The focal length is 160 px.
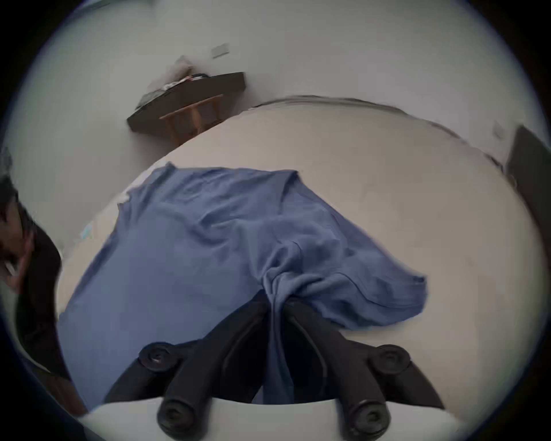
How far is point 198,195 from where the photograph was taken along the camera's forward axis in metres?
0.208

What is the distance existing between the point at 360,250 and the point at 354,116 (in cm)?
54.9

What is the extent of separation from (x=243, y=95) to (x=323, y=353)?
1.442 m

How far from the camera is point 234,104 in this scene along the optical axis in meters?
1.103

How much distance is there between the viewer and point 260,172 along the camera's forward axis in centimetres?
21.7

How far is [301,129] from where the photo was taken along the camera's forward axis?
376 mm

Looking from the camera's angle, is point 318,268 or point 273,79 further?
point 273,79

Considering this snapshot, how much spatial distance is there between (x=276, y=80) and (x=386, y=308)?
1.290 meters

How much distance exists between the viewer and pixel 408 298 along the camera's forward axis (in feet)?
0.293

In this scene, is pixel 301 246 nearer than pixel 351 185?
Yes

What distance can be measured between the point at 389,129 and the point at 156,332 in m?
0.651

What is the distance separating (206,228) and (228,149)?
9.71 inches

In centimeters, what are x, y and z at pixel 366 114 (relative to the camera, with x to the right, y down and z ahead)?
(36.2, -42.4, 49.2)

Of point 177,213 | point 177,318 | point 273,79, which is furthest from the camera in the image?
point 273,79

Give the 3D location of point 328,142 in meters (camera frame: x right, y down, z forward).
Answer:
(0.109, -0.162, 0.302)

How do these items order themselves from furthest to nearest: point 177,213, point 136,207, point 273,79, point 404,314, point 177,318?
point 273,79 → point 136,207 → point 177,213 → point 177,318 → point 404,314

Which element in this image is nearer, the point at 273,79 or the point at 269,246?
the point at 269,246

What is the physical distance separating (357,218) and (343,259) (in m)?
0.064

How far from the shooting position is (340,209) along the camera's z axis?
177 mm

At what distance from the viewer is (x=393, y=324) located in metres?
0.088

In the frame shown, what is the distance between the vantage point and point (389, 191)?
0.612 feet

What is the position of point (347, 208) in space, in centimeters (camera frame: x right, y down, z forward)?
(8.4, -1.5, 17.7)

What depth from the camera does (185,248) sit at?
0.157m
